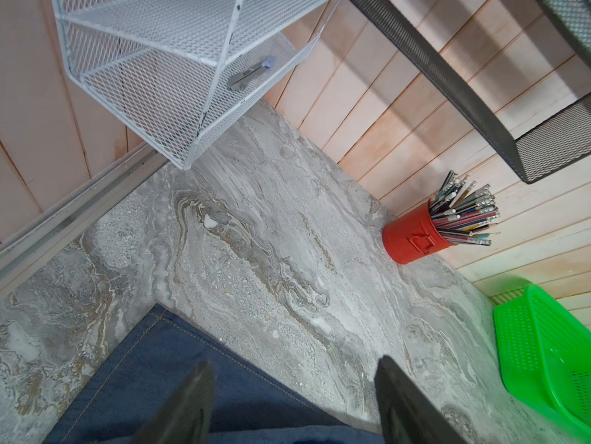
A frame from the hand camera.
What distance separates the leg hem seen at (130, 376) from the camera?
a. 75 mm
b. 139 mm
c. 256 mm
c. 256 mm
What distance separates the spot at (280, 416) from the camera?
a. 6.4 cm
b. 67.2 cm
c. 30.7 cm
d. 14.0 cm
c. 30.7 cm
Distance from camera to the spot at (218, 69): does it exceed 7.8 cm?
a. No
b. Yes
b. Yes
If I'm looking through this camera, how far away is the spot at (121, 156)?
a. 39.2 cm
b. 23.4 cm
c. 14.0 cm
a. 39.2 cm
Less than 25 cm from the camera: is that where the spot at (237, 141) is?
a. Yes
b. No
b. No
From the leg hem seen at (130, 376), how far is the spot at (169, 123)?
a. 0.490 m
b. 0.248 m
b. 0.248 m
